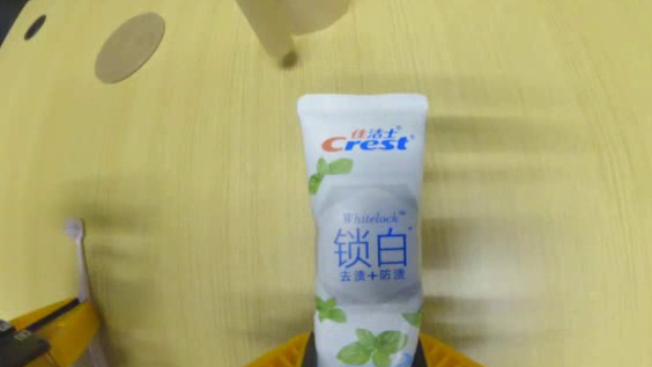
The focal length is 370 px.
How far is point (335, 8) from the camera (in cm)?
27.2
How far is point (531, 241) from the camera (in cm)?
20.7
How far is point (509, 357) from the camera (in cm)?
18.6
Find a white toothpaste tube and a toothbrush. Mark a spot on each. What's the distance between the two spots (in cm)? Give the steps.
White toothpaste tube: pixel (363, 129), depth ≈ 12.1 cm
Toothbrush: pixel (75, 221), depth ≈ 25.5 cm
Offset in the image plane ≈ 26.2 cm
Depth offset = 25.5 − 12.1 = 13.4 cm
Straight-line distance = √(offset in the image plane² + depth offset²) = √(26.2² + 13.4²) = 29.4 cm
